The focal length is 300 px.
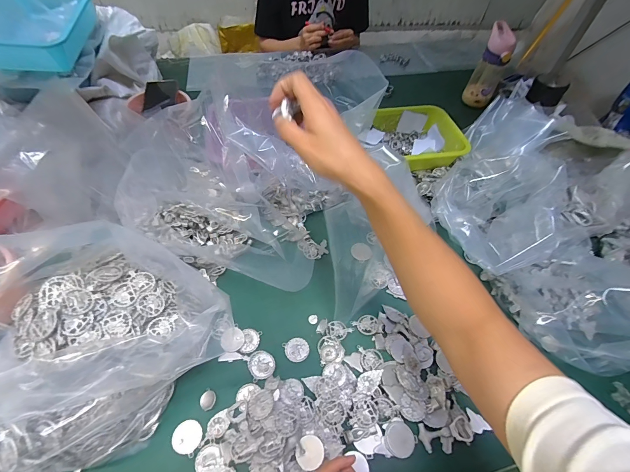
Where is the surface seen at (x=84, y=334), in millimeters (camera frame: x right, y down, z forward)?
(-286, 122, 372)

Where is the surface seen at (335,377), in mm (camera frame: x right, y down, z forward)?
(29, 209, 442)

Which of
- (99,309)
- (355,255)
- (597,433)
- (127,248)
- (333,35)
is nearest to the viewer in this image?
(597,433)

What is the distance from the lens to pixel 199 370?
44.8cm

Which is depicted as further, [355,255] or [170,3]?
[170,3]

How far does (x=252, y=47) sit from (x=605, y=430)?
166.8 centimetres

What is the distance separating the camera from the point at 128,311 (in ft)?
1.315

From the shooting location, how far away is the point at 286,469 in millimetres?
380

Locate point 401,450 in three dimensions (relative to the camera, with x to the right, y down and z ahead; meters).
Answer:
(0.114, 0.284, 0.398)

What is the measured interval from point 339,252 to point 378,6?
6.451ft

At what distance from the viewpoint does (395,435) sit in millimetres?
405

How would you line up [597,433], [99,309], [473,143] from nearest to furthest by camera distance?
[597,433]
[99,309]
[473,143]

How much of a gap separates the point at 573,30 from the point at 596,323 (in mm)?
782

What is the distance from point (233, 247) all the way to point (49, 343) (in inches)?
10.99

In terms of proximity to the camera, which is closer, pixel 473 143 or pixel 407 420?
pixel 407 420

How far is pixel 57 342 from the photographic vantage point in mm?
358

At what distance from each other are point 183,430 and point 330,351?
0.226 meters

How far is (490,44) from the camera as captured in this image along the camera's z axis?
0.793m

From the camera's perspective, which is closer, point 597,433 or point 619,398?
point 597,433

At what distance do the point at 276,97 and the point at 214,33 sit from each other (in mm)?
1648

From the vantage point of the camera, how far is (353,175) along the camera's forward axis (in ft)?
0.892

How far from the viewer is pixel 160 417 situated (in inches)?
16.10

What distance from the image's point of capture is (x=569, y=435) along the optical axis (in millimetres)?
218
